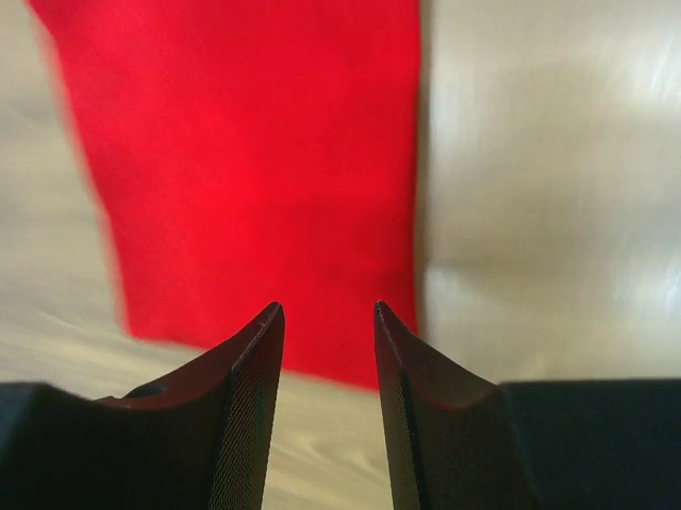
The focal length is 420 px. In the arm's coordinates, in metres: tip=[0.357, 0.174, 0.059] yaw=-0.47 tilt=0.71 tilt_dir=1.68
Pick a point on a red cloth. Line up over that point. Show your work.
Red cloth: pixel (247, 126)
Going straight down, the gripper lands at: (373, 273)
Gap right in the image ≈ -0.062 m
Gap up in the image ≈ 0.064 m
Image right, in the arm's axes = (cos(yaw), sin(yaw)) = (cos(-0.47), sin(-0.47)) = (0.892, -0.453)
Image up, in the arm's axes = (-sin(yaw), cos(yaw)) = (0.453, 0.892)
Move = gap right × image right + gap up × image up = -0.062 × (0.892, -0.453) + 0.064 × (0.453, 0.892) = (-0.026, 0.085) m
New position = tip + move = (0.357, 0.174) + (-0.026, 0.085) = (0.331, 0.259) m
Distance to move = √((-0.026)² + 0.085²) = 0.089 m
Already lined up (within 0.02 m)? 0.089 ≥ 0.02, so no
